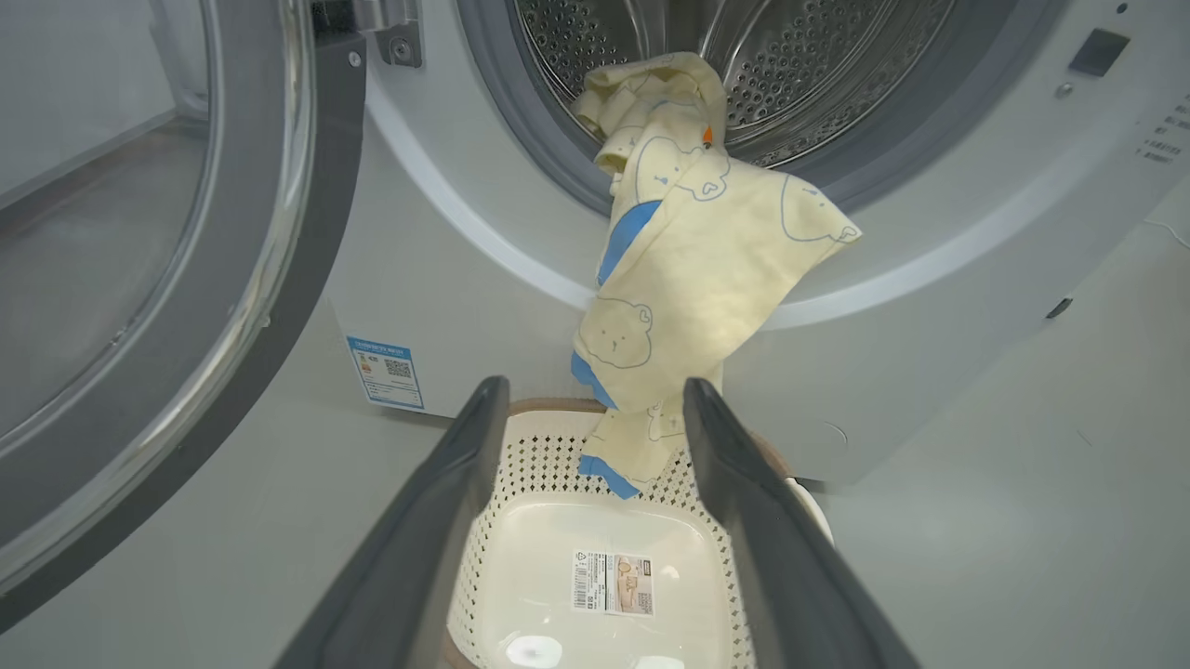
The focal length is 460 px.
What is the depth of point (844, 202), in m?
0.315
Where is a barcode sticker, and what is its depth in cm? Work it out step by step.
Location: (614, 574)
Edge pixels: (572, 580), (653, 586)
Size in the image = sqrt((653 - 572)**2 + (586 - 580)**2) = 81 px
Physical size ~ 8.0 cm
Depth = focal length * physical size / size in the image = 460 * 8.0 / 81 = 45.4 cm
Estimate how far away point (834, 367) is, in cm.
40.0
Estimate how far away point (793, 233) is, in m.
0.304
